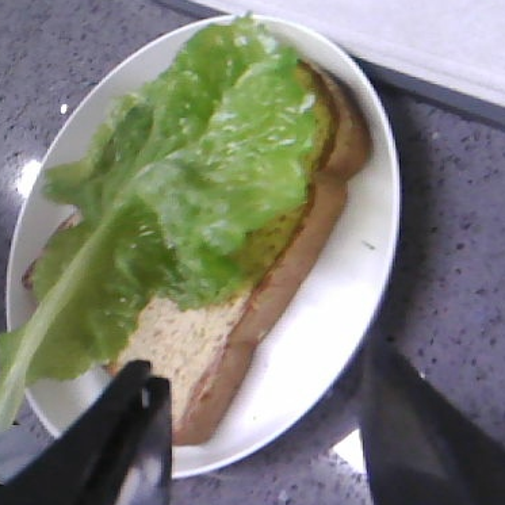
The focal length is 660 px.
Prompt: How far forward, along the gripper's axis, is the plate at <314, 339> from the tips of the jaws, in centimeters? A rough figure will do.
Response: Looks like 10 centimeters.

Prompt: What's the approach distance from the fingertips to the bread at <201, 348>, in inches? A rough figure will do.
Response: It's 4 inches.

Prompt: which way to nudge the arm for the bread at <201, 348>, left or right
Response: Easy: left.

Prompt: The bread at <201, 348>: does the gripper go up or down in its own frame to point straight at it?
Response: Shift down.

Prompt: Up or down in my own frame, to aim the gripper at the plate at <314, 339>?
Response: Go down.

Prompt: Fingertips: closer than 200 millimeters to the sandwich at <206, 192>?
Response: Yes.

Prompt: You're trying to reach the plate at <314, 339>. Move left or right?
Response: right

